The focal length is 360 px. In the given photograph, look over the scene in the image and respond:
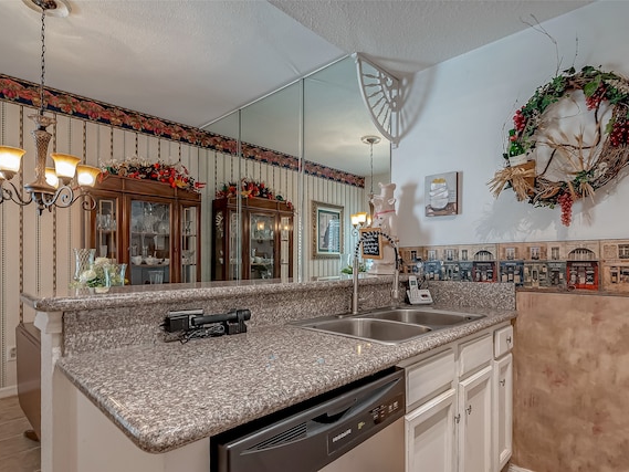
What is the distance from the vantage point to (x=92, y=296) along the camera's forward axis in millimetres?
1136

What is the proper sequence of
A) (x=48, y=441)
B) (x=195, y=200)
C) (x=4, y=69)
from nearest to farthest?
1. (x=48, y=441)
2. (x=4, y=69)
3. (x=195, y=200)

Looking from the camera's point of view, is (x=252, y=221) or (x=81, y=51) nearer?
(x=81, y=51)

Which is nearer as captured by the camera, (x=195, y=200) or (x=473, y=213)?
(x=473, y=213)

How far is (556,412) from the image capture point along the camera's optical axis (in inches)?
70.6

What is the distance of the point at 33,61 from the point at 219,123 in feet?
5.38

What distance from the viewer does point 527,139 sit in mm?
1874

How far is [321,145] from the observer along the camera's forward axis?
3.39 metres

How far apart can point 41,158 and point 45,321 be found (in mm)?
1701

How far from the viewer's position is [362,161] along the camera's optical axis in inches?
128

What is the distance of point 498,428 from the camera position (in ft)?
5.73

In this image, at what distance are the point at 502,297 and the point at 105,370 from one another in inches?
76.0

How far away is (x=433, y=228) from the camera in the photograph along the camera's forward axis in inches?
92.6

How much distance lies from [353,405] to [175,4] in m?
2.38

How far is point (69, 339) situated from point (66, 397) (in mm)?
165

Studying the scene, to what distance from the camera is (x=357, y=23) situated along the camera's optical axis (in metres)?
2.02

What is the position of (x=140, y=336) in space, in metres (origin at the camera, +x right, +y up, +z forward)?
(-0.58, -0.33, 1.22)

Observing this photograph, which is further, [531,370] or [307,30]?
[307,30]

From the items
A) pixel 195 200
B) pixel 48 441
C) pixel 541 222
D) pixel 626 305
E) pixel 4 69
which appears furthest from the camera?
pixel 195 200

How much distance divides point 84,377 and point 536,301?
201cm

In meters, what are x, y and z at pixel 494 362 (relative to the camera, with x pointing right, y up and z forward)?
(0.89, -0.62, 1.74)

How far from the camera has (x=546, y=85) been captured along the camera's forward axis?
184cm

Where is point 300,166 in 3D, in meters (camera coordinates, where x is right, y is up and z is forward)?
(-0.13, 0.65, 3.35)
